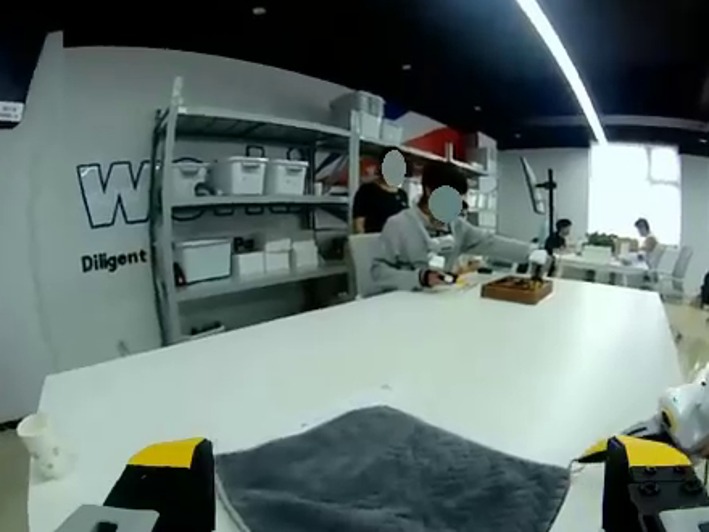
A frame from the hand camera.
Depth check: is pixel 282,353 in front of the shelving seen at 244,237 from the camera's point of view?
Yep.
Work out which of the white table seen at 527,357 and the grey towel seen at 382,511 is closer to the camera. Tell me briefly.
It's the grey towel.
the camera and pixel 194,316 less than 6 m apart?
Yep.
Range to pixel 677,208? Tell me briefly.
Estimated at 3.79 m.
